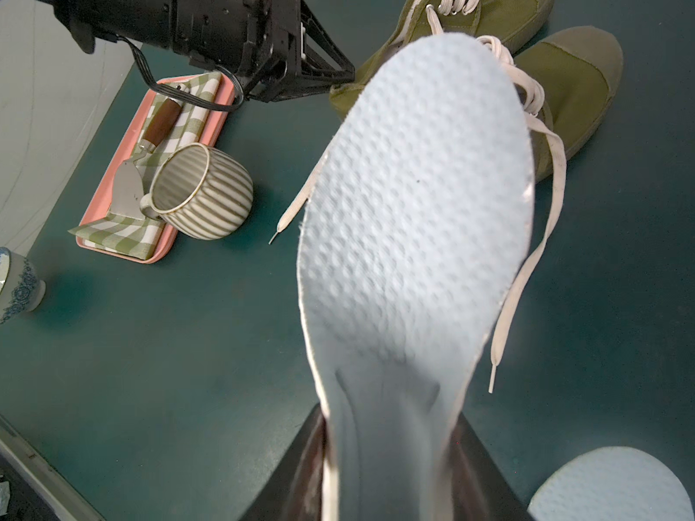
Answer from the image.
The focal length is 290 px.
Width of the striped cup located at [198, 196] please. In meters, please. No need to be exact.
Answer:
about 0.12 meters
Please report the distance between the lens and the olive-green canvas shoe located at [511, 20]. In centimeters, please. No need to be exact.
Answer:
about 31 centimeters
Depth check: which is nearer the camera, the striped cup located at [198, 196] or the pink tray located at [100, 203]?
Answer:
the striped cup
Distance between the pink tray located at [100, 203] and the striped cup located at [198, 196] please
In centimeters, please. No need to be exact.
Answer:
about 32 centimeters
